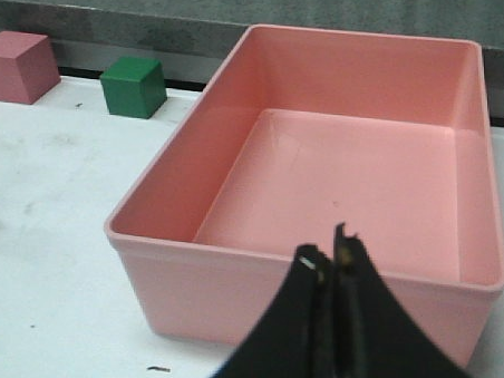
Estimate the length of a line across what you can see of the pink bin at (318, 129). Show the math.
Physical size ~ 23.5 cm
Opposite edges: (144, 172), (497, 206)
Apparent size = sqrt((497 - 144)**2 + (206 - 172)**2) = 355 px
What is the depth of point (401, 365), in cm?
7.1
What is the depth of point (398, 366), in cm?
7.1
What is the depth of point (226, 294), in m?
0.343
